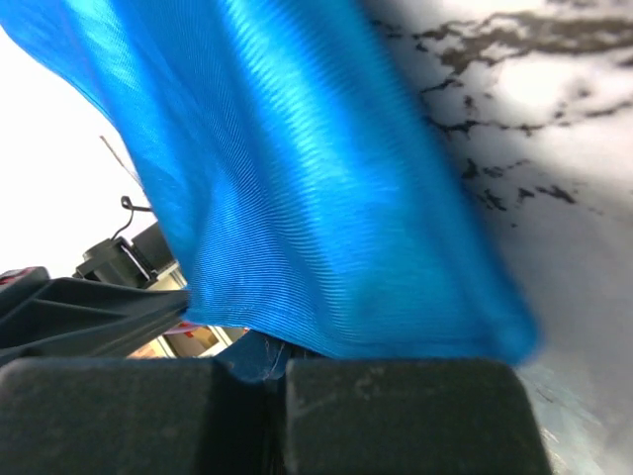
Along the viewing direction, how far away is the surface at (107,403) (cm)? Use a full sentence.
The camera sees the surface at (107,403) at a depth of 3 centimeters.
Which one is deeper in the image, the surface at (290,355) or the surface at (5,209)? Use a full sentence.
Ranking the surface at (5,209) and the surface at (290,355) by depth, the farther comes out as the surface at (5,209).
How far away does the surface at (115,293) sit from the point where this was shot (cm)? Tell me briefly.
The surface at (115,293) sits 23 centimeters from the camera.
